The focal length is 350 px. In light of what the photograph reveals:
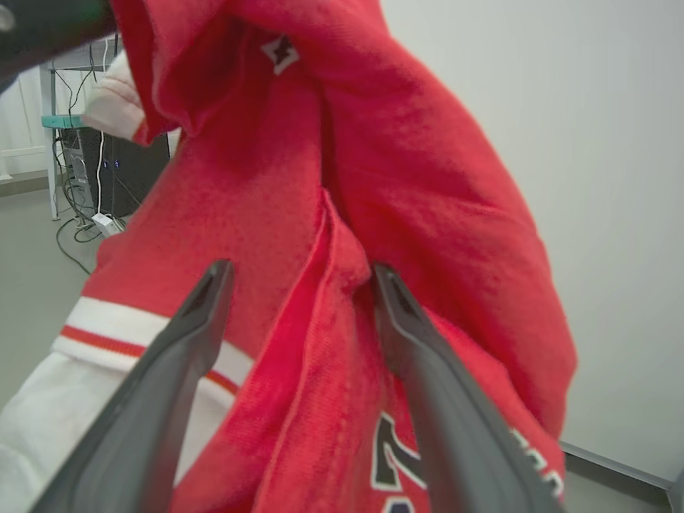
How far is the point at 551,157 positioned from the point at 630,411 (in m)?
0.423

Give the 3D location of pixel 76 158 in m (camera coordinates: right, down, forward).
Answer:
(-1.264, -0.469, 1.519)

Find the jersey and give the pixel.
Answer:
(279, 179)

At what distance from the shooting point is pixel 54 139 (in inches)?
57.03

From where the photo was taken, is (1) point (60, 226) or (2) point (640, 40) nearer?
(2) point (640, 40)

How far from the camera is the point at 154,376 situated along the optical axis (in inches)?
2.64

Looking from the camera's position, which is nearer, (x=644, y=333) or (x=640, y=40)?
(x=640, y=40)

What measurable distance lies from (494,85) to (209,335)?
564 mm

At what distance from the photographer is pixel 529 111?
50.8 cm

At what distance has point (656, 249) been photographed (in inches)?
19.58

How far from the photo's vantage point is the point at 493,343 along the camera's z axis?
3.95 inches

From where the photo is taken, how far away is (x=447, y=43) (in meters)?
0.521

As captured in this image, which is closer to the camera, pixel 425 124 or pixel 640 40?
pixel 425 124

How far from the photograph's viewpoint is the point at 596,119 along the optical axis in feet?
1.572

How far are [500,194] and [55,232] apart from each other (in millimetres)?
1938

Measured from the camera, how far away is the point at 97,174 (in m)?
1.498

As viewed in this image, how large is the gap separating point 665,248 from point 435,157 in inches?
22.38

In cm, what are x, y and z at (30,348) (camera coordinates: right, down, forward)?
(-80.9, 24.0, 81.2)
